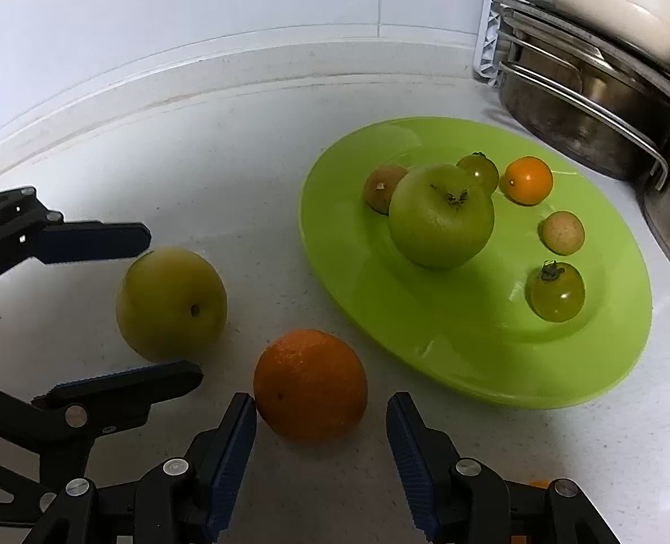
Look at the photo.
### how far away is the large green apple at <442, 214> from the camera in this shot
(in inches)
5.5 in.

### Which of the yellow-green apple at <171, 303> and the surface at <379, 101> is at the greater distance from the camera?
My answer is the surface at <379, 101>.

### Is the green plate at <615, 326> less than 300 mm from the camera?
yep

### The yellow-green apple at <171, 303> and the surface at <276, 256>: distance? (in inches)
roughly 3.0 in

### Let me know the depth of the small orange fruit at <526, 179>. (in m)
0.190 m or so.

